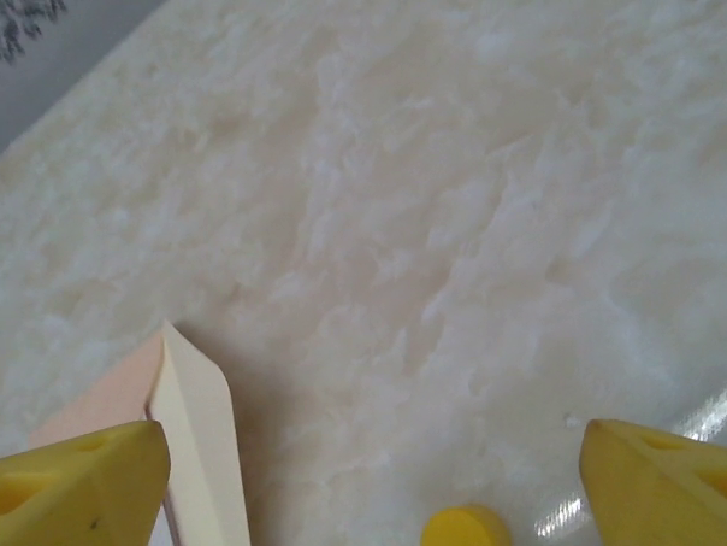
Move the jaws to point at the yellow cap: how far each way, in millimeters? 31 mm right, 68 mm down
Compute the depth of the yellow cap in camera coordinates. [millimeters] 151 mm
